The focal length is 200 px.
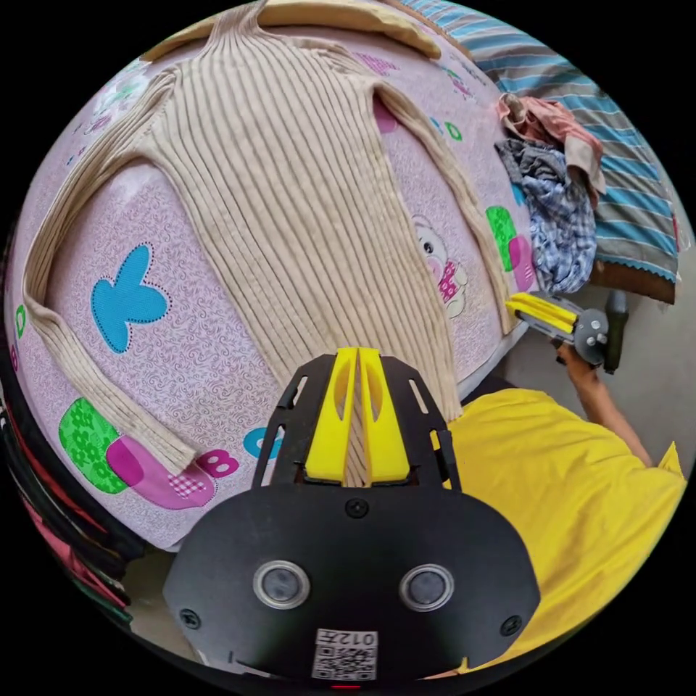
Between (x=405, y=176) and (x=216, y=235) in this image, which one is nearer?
(x=216, y=235)

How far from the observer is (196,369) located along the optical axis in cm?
15.6

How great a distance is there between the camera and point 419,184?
0.200 meters

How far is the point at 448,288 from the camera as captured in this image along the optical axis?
250mm

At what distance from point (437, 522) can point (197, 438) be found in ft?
0.739

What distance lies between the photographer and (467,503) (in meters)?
0.045

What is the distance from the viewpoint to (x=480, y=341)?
0.300 m

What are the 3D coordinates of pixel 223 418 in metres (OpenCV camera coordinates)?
(-0.127, 0.064, 0.174)

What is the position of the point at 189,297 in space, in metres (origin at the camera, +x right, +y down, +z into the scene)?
(-0.141, -0.049, 0.141)

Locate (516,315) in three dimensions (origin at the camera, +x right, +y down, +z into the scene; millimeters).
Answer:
(317, -73, 311)

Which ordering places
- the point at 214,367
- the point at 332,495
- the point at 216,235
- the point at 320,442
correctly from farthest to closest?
the point at 214,367, the point at 216,235, the point at 320,442, the point at 332,495

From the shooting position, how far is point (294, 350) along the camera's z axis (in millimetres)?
175

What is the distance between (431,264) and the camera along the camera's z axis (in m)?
0.231

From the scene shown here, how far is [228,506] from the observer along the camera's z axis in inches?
1.71

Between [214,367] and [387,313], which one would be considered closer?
[214,367]

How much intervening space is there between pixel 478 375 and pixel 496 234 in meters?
0.265

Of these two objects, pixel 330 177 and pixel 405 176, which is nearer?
pixel 330 177

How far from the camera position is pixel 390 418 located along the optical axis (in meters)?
0.081

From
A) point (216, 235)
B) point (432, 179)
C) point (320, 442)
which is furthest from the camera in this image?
point (432, 179)

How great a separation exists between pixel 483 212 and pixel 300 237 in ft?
0.982

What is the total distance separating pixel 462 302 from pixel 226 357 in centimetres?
30.1

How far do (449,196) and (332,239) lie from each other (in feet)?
0.679

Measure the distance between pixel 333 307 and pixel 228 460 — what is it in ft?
0.660
